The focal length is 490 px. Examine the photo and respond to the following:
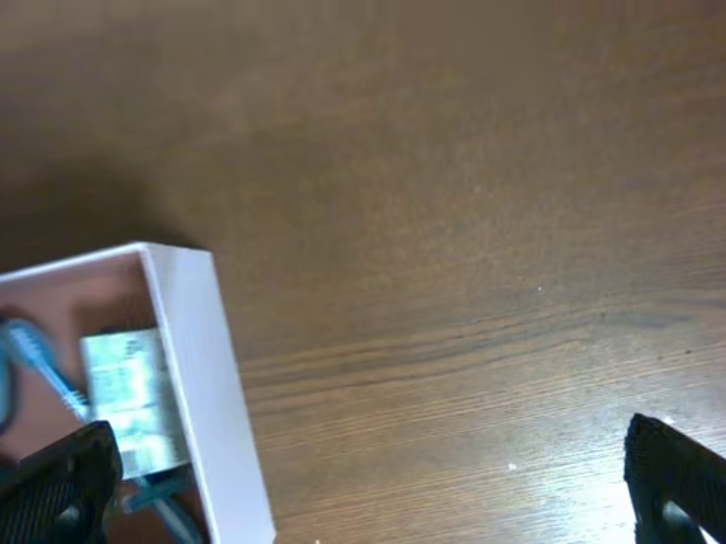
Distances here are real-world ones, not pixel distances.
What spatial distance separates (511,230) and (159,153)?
0.772 ft

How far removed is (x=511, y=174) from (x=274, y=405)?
0.21 m

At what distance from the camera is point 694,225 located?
1.017 feet

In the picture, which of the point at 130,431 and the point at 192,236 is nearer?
the point at 130,431

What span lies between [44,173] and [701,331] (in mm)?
439

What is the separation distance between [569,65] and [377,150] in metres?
0.13

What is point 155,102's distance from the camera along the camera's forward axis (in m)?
0.32

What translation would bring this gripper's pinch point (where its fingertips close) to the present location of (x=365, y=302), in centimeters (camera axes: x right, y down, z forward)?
(0.3, -1.5, 22.1)

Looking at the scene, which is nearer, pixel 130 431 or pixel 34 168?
pixel 130 431

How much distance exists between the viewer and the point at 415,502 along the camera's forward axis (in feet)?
1.03

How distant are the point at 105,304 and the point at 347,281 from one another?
6.29 inches

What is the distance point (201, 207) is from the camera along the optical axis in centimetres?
32.0

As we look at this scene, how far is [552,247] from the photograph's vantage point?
31.2 centimetres

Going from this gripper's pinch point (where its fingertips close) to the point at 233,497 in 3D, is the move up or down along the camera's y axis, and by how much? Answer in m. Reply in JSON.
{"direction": "down", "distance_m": 0.085}

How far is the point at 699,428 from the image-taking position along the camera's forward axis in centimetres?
30.9

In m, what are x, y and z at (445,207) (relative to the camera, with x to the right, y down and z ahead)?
(0.053, -0.041, 0.315)

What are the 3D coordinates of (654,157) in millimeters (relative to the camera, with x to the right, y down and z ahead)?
(184, -72, 311)

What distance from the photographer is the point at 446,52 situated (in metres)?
0.32

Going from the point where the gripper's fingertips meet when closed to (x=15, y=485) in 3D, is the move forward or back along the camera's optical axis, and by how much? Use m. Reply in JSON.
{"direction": "back", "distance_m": 0.027}

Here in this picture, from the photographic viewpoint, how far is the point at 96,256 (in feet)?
0.75

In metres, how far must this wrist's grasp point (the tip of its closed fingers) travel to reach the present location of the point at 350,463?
0.24

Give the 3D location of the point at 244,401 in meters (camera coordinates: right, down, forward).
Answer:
(-0.077, 0.084, 0.316)

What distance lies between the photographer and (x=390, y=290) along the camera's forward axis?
1.034 ft

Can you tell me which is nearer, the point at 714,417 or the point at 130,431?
the point at 130,431

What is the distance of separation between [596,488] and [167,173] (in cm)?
34.3
